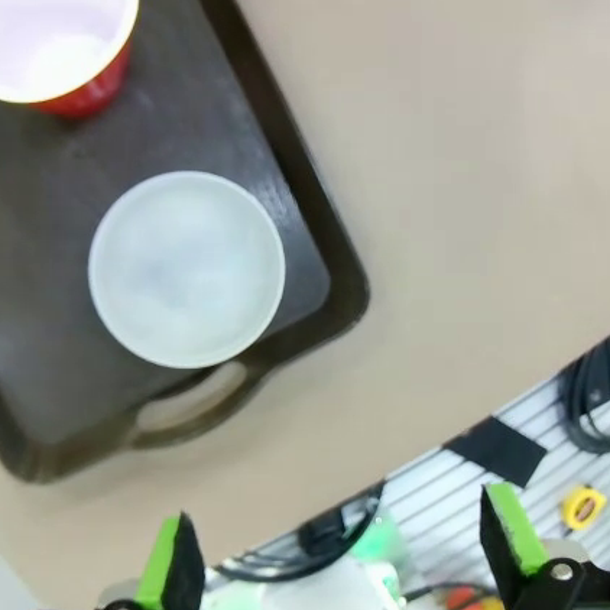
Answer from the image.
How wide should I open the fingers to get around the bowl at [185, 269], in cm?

11.5 cm.

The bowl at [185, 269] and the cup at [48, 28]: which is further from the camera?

The bowl.

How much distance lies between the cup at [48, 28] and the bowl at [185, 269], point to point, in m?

0.165 m.

